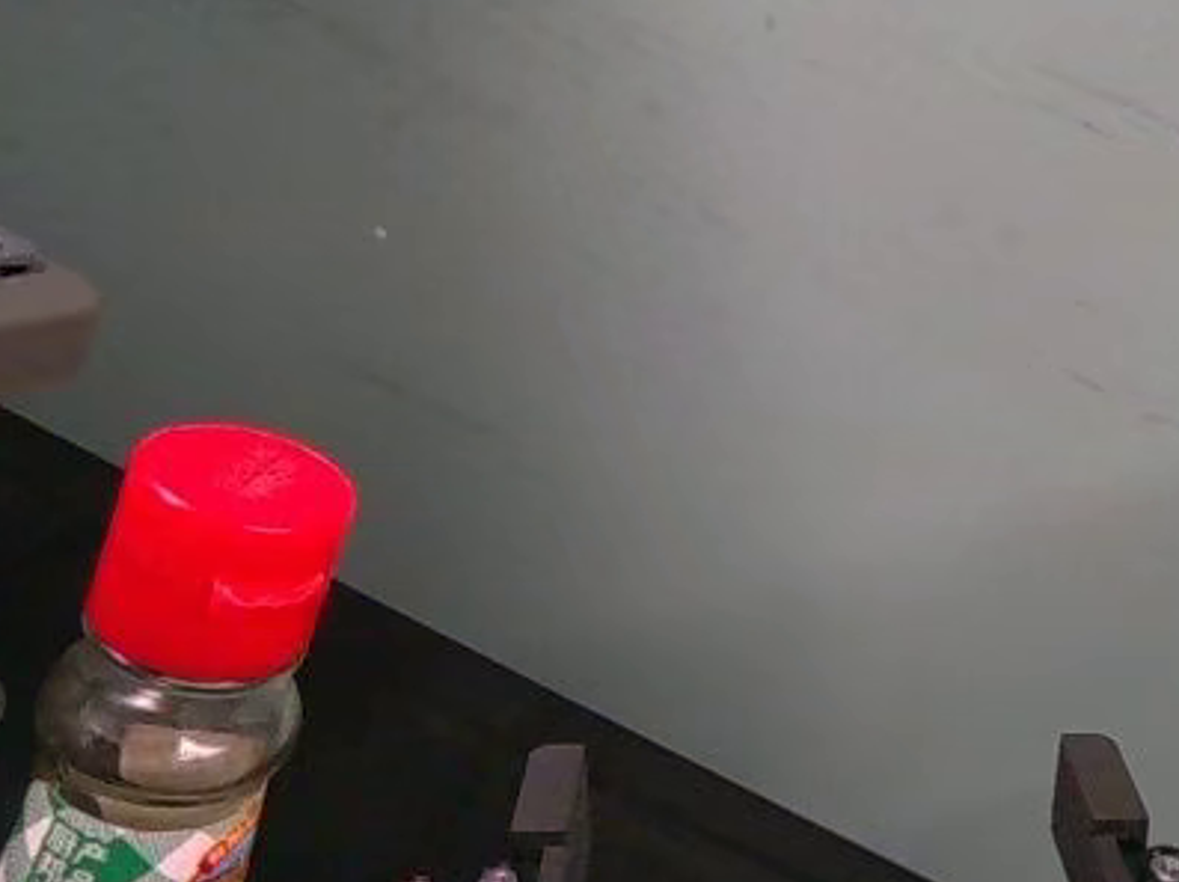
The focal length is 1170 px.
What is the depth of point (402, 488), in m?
0.757
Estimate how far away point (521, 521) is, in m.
0.744
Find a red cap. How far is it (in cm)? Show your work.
Location: (230, 521)
Edges: (184, 677), (257, 432)
Span in the image = sqrt((257 - 184)^2 + (677 - 432)^2) = 256 px
Real span: about 3.4 cm
Distance from the camera = focal length * real span / span in the image = 1170 * 3.4 / 256 = 15.5 cm
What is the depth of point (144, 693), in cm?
15.5
